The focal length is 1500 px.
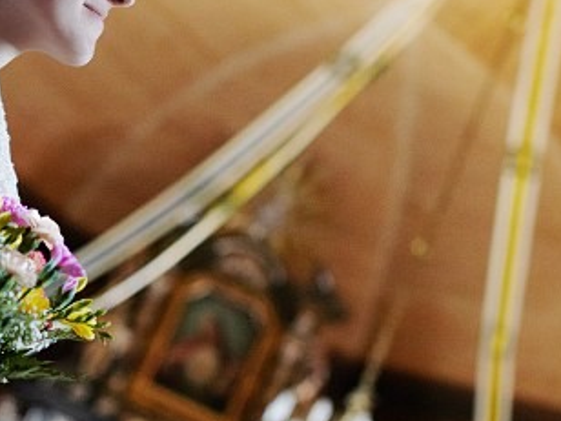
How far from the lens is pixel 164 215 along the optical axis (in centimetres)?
745

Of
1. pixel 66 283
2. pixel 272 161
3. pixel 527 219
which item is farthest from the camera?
pixel 527 219

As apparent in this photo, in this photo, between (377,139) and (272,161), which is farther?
(377,139)

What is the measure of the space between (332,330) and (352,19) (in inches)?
148

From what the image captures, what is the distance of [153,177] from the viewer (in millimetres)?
13367

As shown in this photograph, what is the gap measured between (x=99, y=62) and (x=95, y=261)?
2607 millimetres

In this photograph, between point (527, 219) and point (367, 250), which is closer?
point (527, 219)

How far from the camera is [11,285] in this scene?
1.80m

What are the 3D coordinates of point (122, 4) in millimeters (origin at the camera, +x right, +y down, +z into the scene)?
(-227, -296, 2148)

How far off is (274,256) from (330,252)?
759 mm

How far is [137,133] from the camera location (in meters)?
13.1

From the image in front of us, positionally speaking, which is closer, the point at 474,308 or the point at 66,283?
the point at 66,283

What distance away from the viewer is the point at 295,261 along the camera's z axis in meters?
13.7

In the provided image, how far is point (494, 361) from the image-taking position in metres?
7.61

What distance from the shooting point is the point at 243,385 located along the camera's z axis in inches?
528

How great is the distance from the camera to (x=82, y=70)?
12337mm

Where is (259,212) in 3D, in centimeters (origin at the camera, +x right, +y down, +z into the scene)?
(-19, 2, 1360)

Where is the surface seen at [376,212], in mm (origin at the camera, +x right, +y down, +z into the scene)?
(864, 15, 13721)

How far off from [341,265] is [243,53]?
2646 millimetres

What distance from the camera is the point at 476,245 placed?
1295cm

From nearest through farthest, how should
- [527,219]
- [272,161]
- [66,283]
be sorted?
[66,283] → [272,161] → [527,219]

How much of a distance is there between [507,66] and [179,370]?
4.18m

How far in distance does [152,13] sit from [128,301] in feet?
9.09
